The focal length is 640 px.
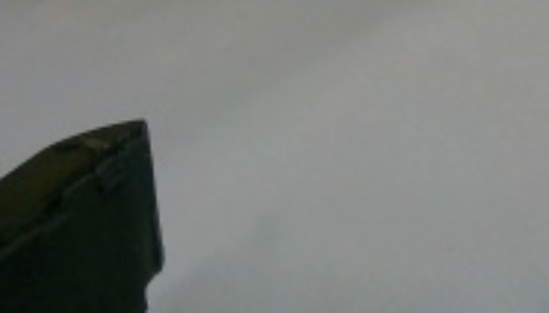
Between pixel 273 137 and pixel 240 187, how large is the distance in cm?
2.3

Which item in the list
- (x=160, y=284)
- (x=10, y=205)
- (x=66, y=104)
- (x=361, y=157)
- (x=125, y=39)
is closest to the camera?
(x=10, y=205)

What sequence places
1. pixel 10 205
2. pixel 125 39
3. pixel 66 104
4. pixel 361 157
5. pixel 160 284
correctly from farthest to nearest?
pixel 125 39
pixel 66 104
pixel 361 157
pixel 160 284
pixel 10 205

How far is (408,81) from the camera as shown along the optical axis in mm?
227

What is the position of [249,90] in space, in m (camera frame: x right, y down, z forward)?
(-0.008, -0.023, 0.229)

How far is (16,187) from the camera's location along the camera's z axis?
8.0 centimetres

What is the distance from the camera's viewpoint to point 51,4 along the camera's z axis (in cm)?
27.0

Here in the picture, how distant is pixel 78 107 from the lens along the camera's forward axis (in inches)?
8.93

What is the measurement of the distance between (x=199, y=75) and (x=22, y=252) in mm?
169

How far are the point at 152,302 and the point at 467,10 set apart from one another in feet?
0.557

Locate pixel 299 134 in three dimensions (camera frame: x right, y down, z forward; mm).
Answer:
(9, -7, 211)

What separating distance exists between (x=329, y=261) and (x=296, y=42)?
0.100 metres

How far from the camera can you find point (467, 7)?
0.852ft

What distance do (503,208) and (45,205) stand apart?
142 mm

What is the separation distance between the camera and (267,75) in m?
0.234

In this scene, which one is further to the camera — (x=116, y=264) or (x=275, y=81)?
(x=275, y=81)

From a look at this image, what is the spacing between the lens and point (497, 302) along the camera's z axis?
163mm

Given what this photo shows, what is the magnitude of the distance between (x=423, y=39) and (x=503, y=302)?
11.8cm

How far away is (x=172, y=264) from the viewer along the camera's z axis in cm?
18.0

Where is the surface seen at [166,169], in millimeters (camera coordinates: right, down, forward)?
(-31, 4, 204)

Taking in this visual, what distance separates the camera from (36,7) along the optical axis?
0.269 m

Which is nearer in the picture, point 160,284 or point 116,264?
point 116,264

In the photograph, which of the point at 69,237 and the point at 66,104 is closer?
the point at 69,237
